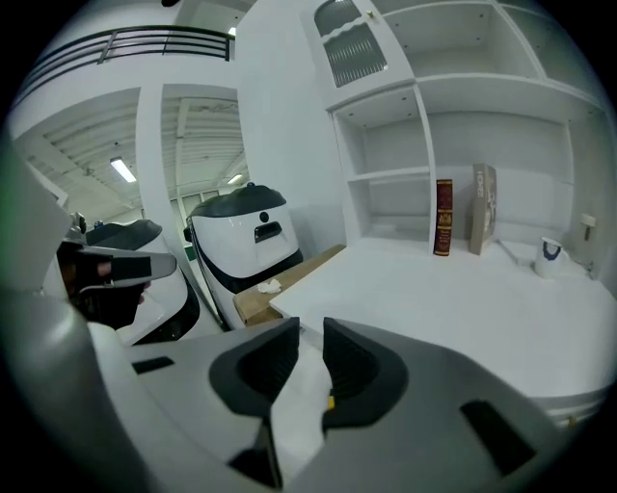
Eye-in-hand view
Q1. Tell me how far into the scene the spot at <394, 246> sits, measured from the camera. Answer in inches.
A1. roughly 19.0 in

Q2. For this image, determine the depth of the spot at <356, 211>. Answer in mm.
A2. roughly 542 mm

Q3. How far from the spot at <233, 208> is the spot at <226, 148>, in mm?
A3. roughly 3752 mm

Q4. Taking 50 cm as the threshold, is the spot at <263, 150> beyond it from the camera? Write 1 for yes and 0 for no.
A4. 1

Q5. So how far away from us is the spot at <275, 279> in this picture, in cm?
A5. roughly 55.0 cm

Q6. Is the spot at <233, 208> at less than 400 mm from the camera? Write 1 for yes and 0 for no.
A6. 0

